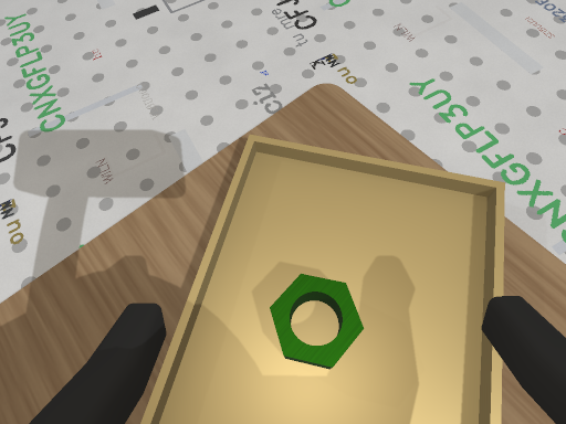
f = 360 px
how much to nudge the hand left or right for the nut at (327, 296)
Give it in cm. Just the number. Count right as positive.
Answer: 0.4
How far to the side of the end effector does the tray at (392, 271) lie, in cm? Just the number. Count right as positive.
Answer: 2.9
Within 4 cm, is the end effector aimed at pixel (56, 234)? Write 1 for yes and 0 for no.
Answer: 0
Which is the closer one to the gripper tips, pixel (278, 52) or pixel (276, 261)?
Answer: pixel (276, 261)
Along the gripper's pointing direction, how far is the fingertip plane from the tray at (392, 271), in cm? Just the number.
Answer: 3.7
